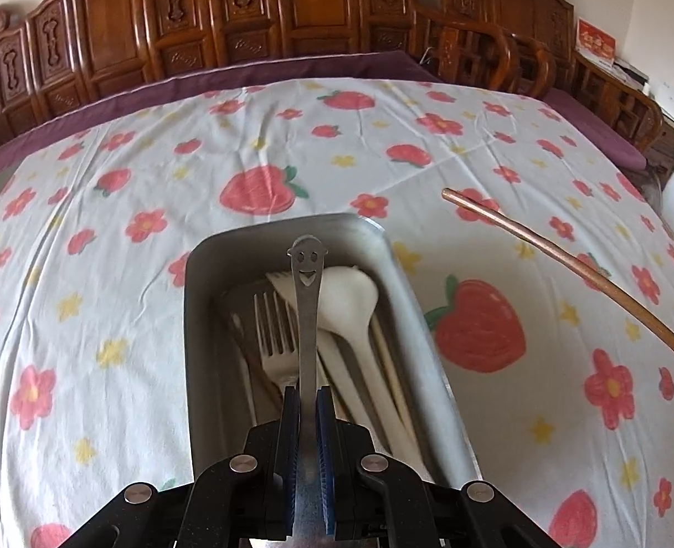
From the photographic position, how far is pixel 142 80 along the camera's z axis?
0.89 m

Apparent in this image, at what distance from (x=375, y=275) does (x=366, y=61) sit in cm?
96.4

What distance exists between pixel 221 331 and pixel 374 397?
10.6 cm

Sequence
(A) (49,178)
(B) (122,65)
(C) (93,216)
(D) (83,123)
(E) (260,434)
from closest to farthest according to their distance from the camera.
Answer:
(E) (260,434) → (C) (93,216) → (A) (49,178) → (D) (83,123) → (B) (122,65)

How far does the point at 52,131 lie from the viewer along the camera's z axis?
0.73m

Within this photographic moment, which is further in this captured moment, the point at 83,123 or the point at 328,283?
the point at 83,123

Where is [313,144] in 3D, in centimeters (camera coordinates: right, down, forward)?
(-2.5, -14.7, 36.6)

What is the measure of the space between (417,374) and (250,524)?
14.1cm

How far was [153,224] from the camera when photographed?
0.918ft

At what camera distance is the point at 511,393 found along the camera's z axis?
19.7 centimetres

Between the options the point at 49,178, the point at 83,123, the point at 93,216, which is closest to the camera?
the point at 93,216

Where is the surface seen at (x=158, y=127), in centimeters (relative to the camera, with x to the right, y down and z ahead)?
(-24.8, -21.8, 40.9)

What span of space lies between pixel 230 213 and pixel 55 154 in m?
0.41

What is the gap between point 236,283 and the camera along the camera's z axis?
0.750 ft

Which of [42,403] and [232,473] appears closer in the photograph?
[232,473]

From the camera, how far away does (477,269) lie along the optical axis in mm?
262

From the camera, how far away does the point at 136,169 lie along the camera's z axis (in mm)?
341

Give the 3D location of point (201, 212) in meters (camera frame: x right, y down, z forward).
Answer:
(-0.122, -0.058, 0.290)

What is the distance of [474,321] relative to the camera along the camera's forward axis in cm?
23.1

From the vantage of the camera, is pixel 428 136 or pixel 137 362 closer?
pixel 137 362

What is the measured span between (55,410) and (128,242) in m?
0.16

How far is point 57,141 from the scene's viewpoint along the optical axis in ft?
2.21

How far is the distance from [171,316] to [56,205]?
0.27 m
